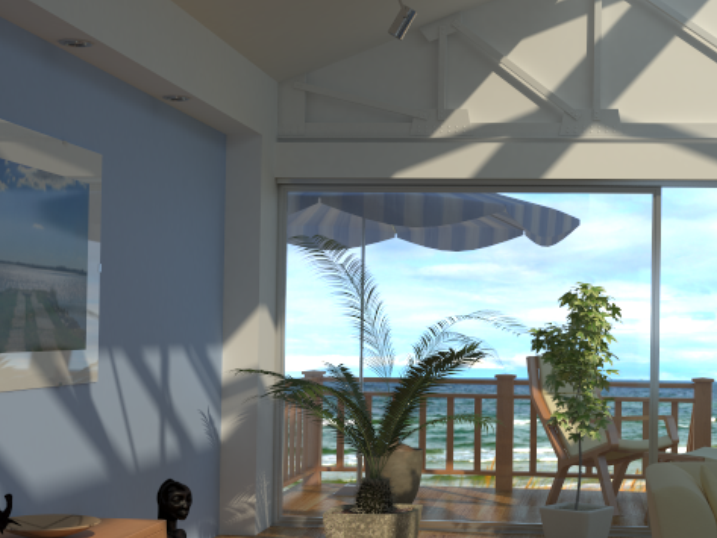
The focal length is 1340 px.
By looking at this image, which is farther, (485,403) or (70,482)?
(485,403)

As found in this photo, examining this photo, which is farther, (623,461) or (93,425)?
(623,461)

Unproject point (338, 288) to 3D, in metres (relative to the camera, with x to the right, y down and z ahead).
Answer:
(-0.11, 0.11, 7.80)

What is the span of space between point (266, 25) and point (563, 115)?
1868 mm

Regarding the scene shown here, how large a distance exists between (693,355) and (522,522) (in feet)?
22.2

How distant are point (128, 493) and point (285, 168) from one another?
7.95ft

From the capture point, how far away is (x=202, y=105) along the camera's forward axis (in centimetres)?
653

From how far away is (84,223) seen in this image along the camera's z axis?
548 cm

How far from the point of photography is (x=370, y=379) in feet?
25.4

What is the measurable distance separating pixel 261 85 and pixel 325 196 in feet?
2.53

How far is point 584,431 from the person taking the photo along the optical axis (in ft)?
22.4

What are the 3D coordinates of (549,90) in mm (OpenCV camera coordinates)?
(1087, -1017, 7614)

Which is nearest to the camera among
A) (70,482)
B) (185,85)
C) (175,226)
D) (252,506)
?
(70,482)

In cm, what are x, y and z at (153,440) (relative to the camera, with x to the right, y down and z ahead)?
(-95, 80, 635)

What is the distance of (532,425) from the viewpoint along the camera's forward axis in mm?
7568

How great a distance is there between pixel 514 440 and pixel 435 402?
0.50 meters

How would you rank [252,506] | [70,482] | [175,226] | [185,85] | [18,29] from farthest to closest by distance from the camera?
[252,506]
[175,226]
[185,85]
[70,482]
[18,29]

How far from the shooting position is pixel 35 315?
198 inches

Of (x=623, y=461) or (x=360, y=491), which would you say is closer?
(x=360, y=491)

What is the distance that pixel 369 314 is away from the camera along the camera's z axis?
306 inches

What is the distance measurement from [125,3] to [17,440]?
5.71 ft

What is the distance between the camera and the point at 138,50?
5.52 m

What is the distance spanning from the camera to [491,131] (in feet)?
25.0
